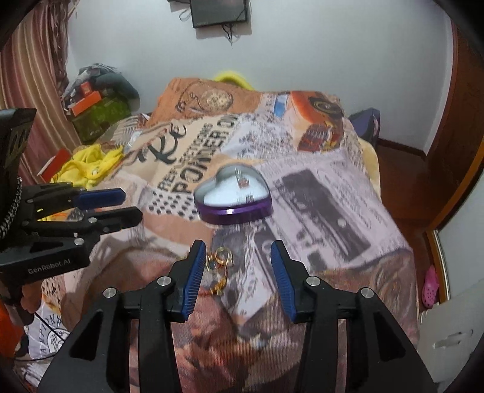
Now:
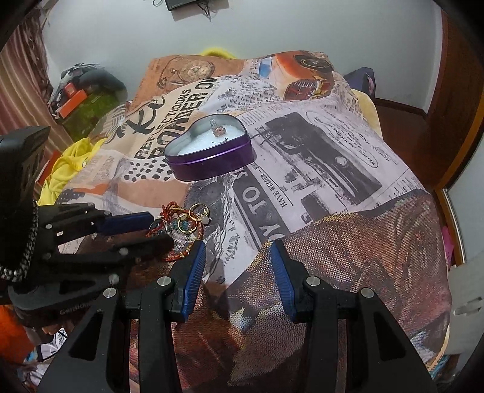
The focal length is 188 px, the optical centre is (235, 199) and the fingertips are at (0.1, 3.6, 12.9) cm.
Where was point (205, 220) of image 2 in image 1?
[229, 263]
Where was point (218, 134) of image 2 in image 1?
[242, 185]
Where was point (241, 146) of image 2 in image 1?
[263, 203]
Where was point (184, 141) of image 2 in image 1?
[211, 186]
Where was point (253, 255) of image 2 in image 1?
[268, 296]
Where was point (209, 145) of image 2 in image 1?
[234, 196]
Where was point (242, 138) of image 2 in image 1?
[265, 197]
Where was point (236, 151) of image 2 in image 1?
[259, 208]
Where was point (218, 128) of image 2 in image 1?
[243, 180]
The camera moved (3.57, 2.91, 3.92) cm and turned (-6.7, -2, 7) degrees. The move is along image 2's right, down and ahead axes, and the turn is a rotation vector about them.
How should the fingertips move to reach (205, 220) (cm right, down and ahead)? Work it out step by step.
In image 1: (229, 263)
Lens distortion: small
With the camera's turn undone = (229, 263) rotated by (6.7, 2, -7) degrees = (242, 239)
Parallax in x = 242 - 205 = 37 px
Pixels from centre = 242 - 235 = 7 px
Depth = (focal length · move right - pixels from centre · move ahead) / parallax = (188 · 3.57 - 7 · 3.92) / 37 = (671.16 - 27.44) / 37 = 643.72 / 37 = 17.4 cm
Right of the camera = (x - centre x) · depth / focal length = (205 - 235) · 17.4 / 188 = -2.8 cm
Down from the camera = (y - centre y) · depth / focal length = (220 - 199) · 17.4 / 188 = 1.9 cm
From the fingertips = (right, down, depth) - fingertips = (-2.8, 1.9, 17.4) - (0.1, 3.6, 12.9) = (-2.9, -1.7, 4.5) cm
Between the fingers? no
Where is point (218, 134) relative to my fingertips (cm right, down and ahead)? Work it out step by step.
In image 1: (242, 185)
Lens distortion: small
With the camera's turn undone = (242, 185) rotated by (6.7, 2, -7) degrees = (246, 161)
Parallax in x = 246 - 218 = 28 px
Pixels from centre = 246 - 235 = 11 px
Depth = (focal length · move right - pixels from centre · move ahead) / parallax = (188 · 3.57 - 11 · 3.92) / 28 = (671.16 - 43.12) / 28 = 628.04 / 28 = 22.4 cm
Right of the camera ≈ -2.2 cm
Down from the camera ≈ -8.2 cm
From the fingertips = (right, down, depth) - fingertips = (-2.2, -8.2, 22.4) - (0.1, 3.6, 12.9) = (-2.3, -11.8, 9.5) cm
Between the fingers? no
